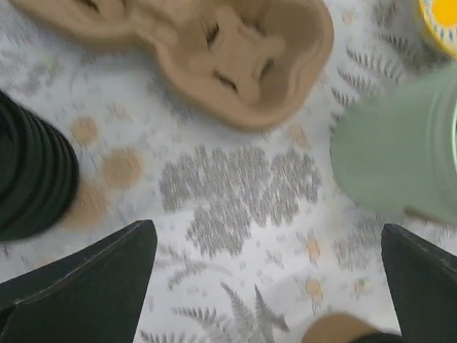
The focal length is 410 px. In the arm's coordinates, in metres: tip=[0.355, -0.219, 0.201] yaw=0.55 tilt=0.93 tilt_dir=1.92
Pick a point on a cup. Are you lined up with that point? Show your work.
Cup: at (394, 153)
Spot straight below the gripper: (211, 211)
Error right in the image ≈ 0.099 m
Error up in the image ≈ 0.039 m
Image right, in the arm's axes = (cos(yaw), sin(yaw)) = (cos(0.55), sin(0.55)) = (0.853, 0.523)
Image up, in the arm's axes = (-sin(yaw), cos(yaw)) = (-0.523, 0.853)
Move = error right × image right + error up × image up = 0.099 × (0.853, 0.523) + 0.039 × (-0.523, 0.853) = (0.064, 0.085) m
Target = tip + move = (0.355, -0.219) + (0.064, 0.085) = (0.419, -0.134) m
Distance to move = √(0.064² + 0.085²) = 0.106 m
Lined up (within 0.02 m)? 0.106 ≥ 0.02, so no
